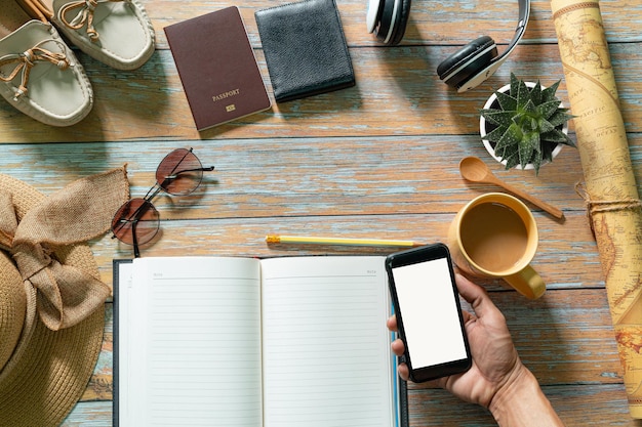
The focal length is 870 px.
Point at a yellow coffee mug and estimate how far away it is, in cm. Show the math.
Location: (497, 242)
Edges: (467, 204), (540, 295)
Apparent size = sqrt((540 - 467)^2 + (295 - 204)^2) = 117 px
Real size: about 12.7 cm
Distance from the camera = focal length * real size / apparent size = 870 * 12.7 / 117 = 94.4 cm
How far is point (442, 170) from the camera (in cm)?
100.6
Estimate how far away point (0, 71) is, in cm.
96.2
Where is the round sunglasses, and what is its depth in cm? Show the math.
Location: (143, 209)
Edges: (120, 240), (195, 155)
Apparent size = sqrt((195 - 120)^2 + (240 - 155)^2) = 113 px
Real size: about 12.8 cm
Distance from the camera = focal length * real size / apparent size = 870 * 12.8 / 113 = 98.5 cm
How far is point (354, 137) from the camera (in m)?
1.01
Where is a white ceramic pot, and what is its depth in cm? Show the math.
Location: (488, 142)
Edges: (480, 115), (556, 156)
Apparent size = sqrt((556 - 480)^2 + (156 - 115)^2) = 86 px
Real size: about 9.7 cm
Distance from the camera = focal length * real size / apparent size = 870 * 9.7 / 86 = 98.1 cm
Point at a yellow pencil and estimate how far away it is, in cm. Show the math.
Location: (337, 241)
Edges: (266, 239), (422, 245)
Apparent size = sqrt((422 - 266)^2 + (245 - 239)^2) = 156 px
Real size: about 17.5 cm
Distance from the camera = focal length * real size / apparent size = 870 * 17.5 / 156 = 97.6 cm
